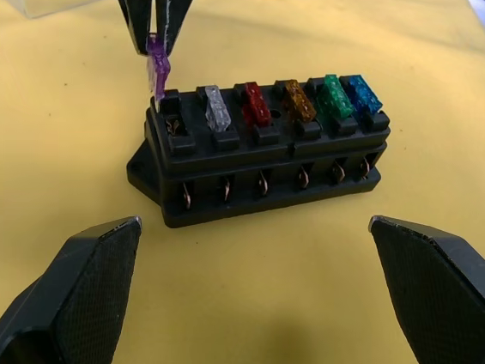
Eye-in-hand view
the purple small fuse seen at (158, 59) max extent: 0.020m
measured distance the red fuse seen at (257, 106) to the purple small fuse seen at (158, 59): 0.039m
